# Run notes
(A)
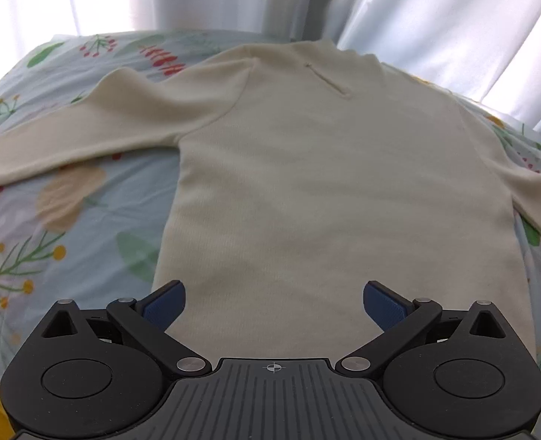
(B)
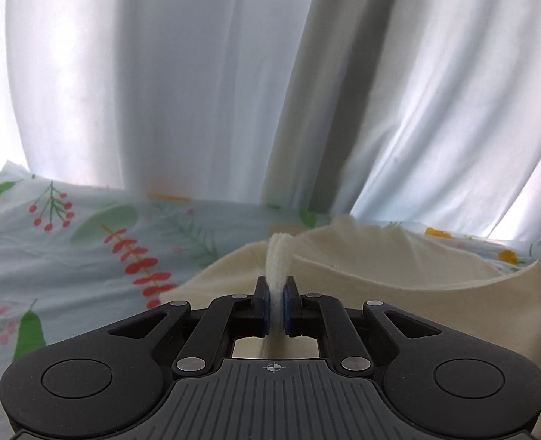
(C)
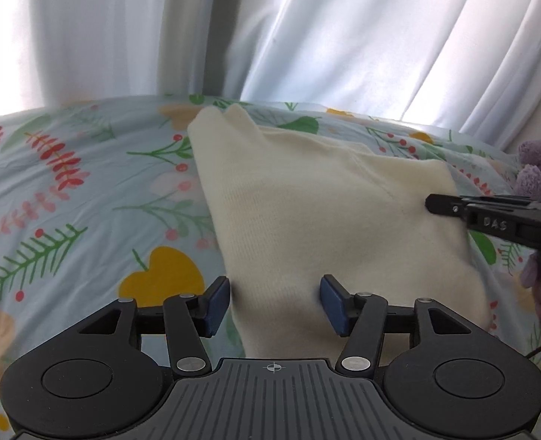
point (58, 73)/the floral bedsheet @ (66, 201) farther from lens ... point (58, 73)
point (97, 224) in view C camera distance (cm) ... 21.1
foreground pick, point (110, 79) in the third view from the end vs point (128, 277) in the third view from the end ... point (128, 277) in the third view from the end
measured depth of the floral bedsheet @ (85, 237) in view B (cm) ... 25.7
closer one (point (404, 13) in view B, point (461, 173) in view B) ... point (404, 13) in view B
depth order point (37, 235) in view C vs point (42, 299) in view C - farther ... point (37, 235) in view C
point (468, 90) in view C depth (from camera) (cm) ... 45.6
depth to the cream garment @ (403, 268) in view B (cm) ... 30.4
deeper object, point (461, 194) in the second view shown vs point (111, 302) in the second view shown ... point (461, 194) in the second view shown
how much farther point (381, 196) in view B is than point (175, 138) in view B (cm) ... 8.3
